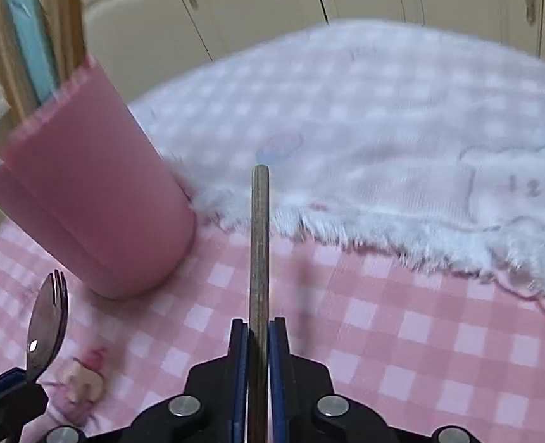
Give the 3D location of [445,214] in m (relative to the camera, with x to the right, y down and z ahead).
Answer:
(0.081, -0.003, 0.170)

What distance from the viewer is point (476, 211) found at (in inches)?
6.50

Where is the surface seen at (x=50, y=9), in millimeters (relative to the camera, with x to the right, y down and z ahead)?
(-107, -105, 149)

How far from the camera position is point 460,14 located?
2.290 feet

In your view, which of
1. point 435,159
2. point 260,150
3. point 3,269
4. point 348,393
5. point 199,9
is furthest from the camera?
point 199,9

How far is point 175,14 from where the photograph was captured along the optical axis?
0.995m

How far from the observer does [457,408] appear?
0.123m

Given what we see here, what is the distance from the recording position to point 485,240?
0.154m

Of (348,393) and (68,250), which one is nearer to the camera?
(348,393)

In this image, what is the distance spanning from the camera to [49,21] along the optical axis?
153 millimetres

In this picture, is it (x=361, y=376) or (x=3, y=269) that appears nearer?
(x=361, y=376)

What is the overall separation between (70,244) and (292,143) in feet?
0.449

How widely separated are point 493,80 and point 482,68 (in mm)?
14

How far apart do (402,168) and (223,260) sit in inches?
4.09

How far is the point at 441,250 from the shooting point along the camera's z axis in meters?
0.159

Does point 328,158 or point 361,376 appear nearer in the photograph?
point 361,376

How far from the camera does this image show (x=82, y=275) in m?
0.187

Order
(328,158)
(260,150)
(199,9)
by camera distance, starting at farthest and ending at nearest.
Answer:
(199,9), (260,150), (328,158)

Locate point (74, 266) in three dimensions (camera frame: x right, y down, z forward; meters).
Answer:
(-0.100, 0.022, 0.178)

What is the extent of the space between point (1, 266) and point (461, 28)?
0.922 metres

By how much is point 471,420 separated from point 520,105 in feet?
0.589

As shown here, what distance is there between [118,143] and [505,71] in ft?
0.785

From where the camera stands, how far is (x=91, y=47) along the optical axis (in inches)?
36.91
